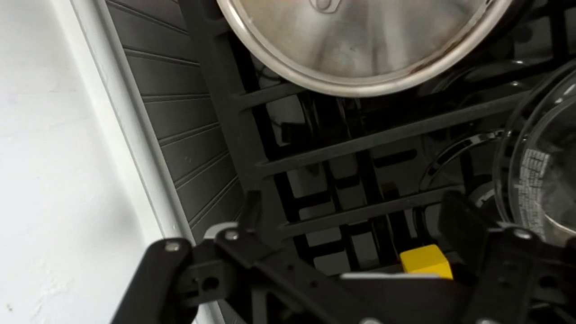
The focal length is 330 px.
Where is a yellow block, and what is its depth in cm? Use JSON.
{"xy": [425, 260], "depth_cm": 22.6}
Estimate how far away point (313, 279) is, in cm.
8.7
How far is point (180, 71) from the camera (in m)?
0.40
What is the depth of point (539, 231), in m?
0.17
